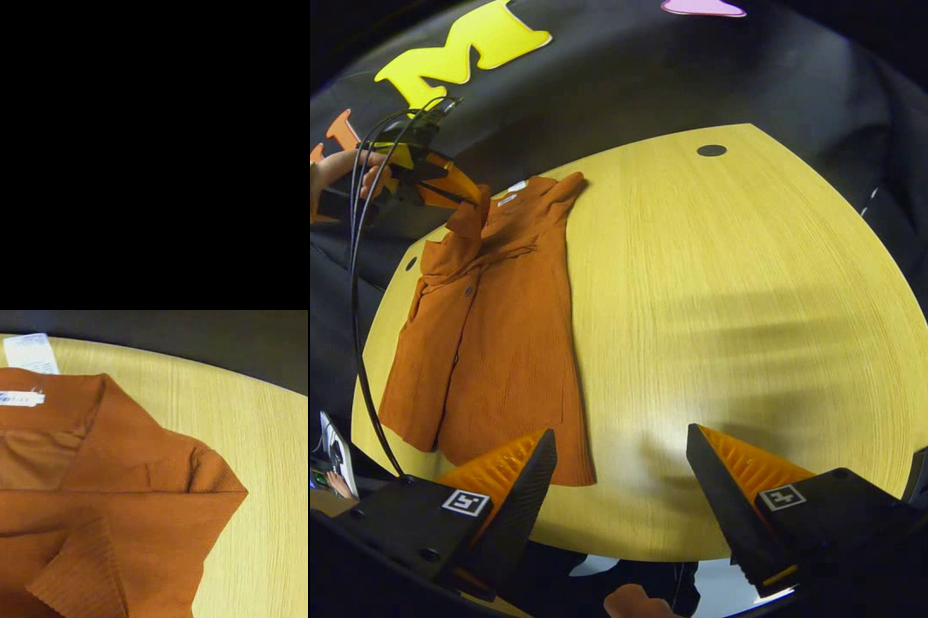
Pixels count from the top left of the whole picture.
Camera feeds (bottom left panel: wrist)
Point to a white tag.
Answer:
(32, 353)

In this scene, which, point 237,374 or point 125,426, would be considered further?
point 237,374

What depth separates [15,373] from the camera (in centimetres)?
27.3

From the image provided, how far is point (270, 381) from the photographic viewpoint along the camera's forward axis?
410 millimetres

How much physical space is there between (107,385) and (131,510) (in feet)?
0.467

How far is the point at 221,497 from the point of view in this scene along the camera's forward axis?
0.279m

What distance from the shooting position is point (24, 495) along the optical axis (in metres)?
0.228

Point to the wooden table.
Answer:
[301, 580]

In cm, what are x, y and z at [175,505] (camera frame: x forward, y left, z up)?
(26.2, -1.9, -4.1)

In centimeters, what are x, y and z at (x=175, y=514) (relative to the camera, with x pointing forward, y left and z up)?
(26.0, -1.9, -4.9)

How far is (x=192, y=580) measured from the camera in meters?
0.253

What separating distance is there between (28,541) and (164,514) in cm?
11.7

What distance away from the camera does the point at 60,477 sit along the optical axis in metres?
0.256

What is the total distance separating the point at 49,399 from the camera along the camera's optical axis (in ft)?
0.908

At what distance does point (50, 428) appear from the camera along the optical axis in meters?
0.271

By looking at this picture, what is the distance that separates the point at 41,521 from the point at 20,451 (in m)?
0.079

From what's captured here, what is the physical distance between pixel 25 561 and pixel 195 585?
151mm
